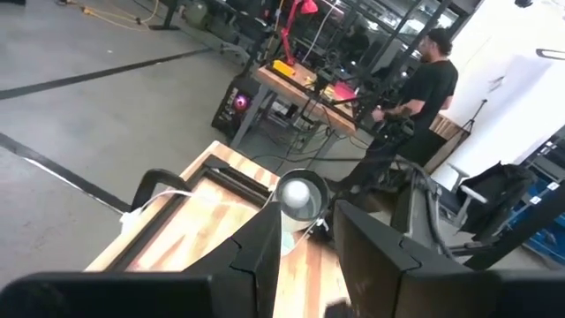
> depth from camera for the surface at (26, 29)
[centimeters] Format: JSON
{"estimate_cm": 243.9}
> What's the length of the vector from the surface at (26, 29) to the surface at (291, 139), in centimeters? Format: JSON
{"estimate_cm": 256.1}
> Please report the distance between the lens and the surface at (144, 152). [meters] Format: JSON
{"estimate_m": 2.004}
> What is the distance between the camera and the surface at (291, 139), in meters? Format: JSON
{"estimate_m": 3.137}
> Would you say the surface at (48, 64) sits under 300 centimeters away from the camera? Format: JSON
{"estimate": true}
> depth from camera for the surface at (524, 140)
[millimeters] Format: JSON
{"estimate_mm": 3785}
